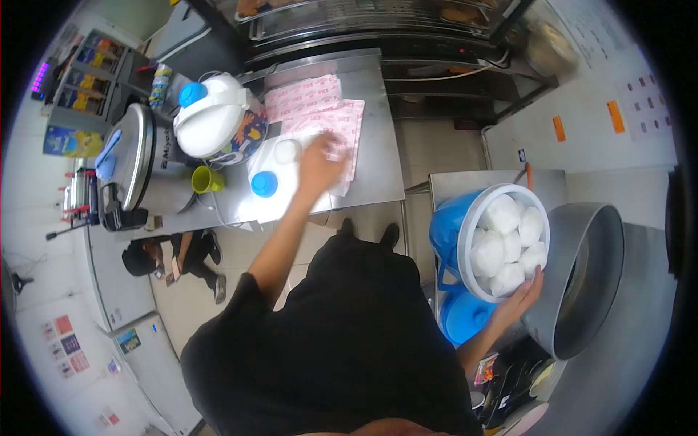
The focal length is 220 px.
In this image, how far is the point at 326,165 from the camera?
0.411 m

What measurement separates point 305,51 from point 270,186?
0.485 metres

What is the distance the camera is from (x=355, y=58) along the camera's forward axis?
622 millimetres

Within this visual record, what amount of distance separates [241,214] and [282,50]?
0.600 m

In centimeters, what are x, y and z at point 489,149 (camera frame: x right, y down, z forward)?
(104.2, -51.0, 127.1)

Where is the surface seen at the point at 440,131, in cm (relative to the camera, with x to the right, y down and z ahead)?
(74.0, -67.9, 146.3)

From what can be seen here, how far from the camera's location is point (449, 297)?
673 millimetres

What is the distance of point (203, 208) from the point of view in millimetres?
749

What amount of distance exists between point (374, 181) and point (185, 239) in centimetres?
135.6

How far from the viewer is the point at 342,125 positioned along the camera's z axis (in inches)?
26.36

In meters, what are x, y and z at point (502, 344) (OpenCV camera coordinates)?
(0.753, 0.578, 0.727)

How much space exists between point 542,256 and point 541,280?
2.04 inches

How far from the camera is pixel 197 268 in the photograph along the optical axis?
1596 mm

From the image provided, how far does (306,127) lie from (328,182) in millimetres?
370

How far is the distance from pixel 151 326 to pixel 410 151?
3.371 meters

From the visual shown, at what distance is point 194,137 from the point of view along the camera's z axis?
19.38 inches

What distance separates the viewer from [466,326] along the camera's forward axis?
24.88 inches

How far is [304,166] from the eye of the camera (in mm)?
406
